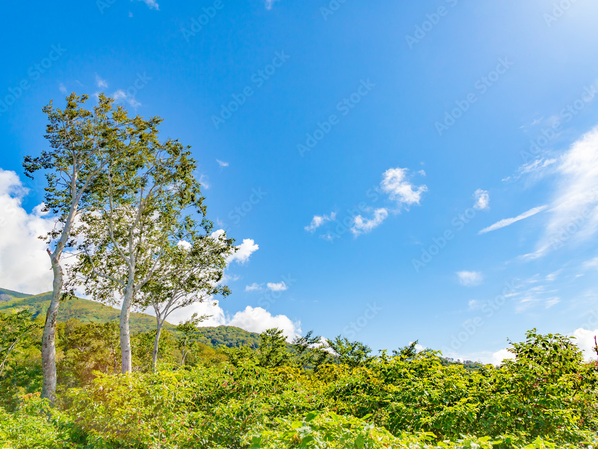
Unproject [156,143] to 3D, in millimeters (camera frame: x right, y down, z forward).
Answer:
(-8432, -4784, 17135)

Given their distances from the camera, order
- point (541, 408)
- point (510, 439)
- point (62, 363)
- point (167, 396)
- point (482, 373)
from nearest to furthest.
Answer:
point (510, 439) → point (541, 408) → point (167, 396) → point (482, 373) → point (62, 363)

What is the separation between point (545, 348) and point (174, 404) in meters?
7.87

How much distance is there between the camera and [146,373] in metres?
6.94

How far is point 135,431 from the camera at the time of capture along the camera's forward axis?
543 centimetres

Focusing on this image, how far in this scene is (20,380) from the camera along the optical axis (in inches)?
1317

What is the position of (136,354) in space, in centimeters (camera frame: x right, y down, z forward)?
(-1868, 1485, 3320)

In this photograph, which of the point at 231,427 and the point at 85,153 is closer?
the point at 231,427

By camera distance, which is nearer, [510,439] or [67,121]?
[510,439]

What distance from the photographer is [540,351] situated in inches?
246

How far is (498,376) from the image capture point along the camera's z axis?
5.98 meters

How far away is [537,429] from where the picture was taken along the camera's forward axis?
491 cm

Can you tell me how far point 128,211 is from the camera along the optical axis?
58.5 feet

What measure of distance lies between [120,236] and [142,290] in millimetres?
6495

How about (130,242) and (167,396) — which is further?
(130,242)

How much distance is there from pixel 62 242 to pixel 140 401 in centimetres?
1121

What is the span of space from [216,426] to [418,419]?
3690 millimetres

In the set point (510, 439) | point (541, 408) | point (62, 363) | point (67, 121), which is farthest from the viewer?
point (62, 363)

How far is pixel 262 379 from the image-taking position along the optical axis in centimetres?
738

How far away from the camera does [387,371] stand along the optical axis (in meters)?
6.85

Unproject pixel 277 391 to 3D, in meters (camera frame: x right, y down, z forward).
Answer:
(-0.57, 4.27, 7.55)

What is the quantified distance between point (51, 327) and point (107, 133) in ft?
32.5

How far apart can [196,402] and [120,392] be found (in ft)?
6.53
